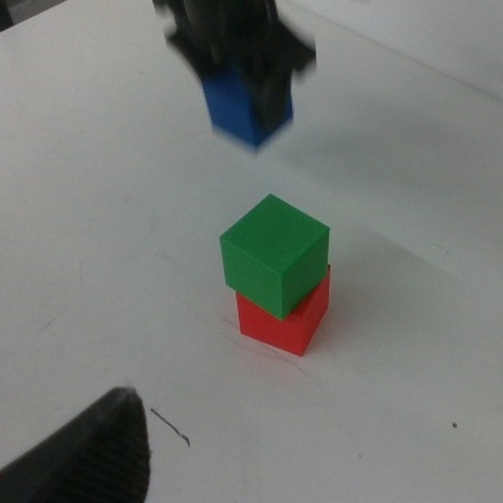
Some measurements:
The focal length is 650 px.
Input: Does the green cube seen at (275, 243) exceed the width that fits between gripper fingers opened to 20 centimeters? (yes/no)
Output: No
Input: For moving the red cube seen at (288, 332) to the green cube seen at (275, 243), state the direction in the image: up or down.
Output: Up
